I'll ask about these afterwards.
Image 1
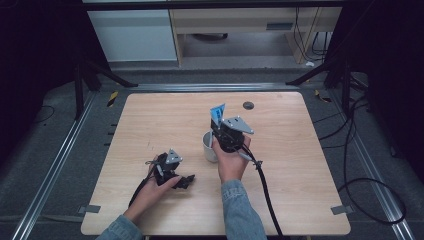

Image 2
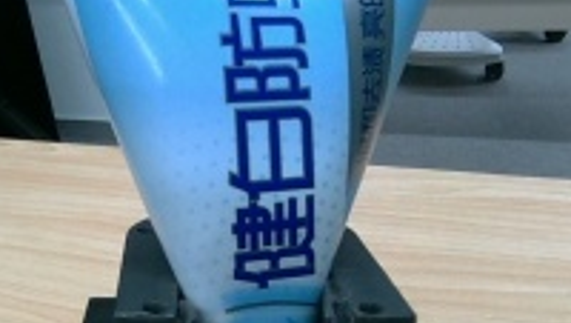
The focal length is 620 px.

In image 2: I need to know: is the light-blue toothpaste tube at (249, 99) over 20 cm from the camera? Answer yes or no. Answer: no
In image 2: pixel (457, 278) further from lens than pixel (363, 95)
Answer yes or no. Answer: yes
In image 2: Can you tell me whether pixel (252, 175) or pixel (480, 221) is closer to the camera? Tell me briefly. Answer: Between pixel (252, 175) and pixel (480, 221), the one more in the foreground is pixel (252, 175).
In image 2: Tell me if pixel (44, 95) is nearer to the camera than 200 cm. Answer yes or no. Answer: yes
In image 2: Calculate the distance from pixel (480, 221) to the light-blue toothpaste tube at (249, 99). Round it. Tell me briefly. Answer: Straight-line distance, pixel (480, 221) to the light-blue toothpaste tube at (249, 99): 33 cm.
